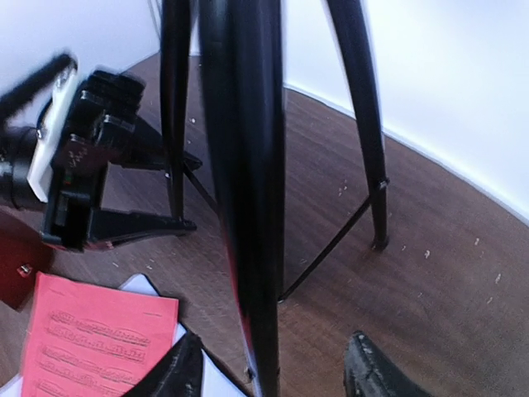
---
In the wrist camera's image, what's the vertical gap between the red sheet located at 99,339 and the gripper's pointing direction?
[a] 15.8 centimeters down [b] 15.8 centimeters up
a

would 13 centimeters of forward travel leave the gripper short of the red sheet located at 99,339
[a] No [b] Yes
a

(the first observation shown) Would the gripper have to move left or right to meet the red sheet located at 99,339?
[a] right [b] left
b

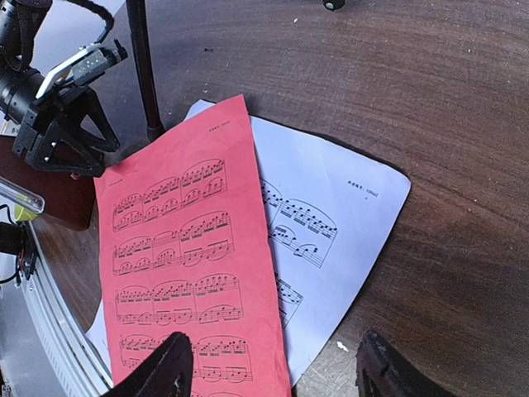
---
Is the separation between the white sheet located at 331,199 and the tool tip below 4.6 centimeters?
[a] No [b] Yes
a

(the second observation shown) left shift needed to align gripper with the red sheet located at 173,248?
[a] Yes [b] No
a

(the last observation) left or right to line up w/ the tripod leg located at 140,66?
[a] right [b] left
b

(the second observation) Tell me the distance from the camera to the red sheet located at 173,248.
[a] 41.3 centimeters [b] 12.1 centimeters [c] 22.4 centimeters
c

